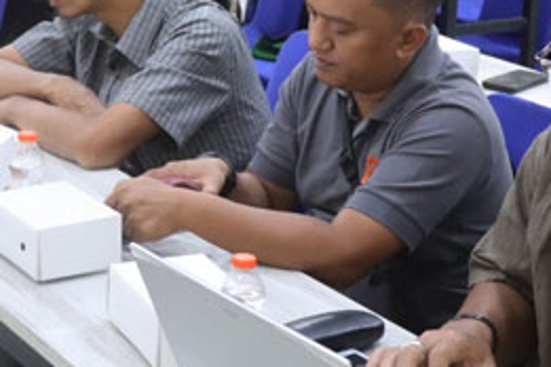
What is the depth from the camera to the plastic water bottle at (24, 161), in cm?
218.6
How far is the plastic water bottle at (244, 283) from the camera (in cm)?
167.2
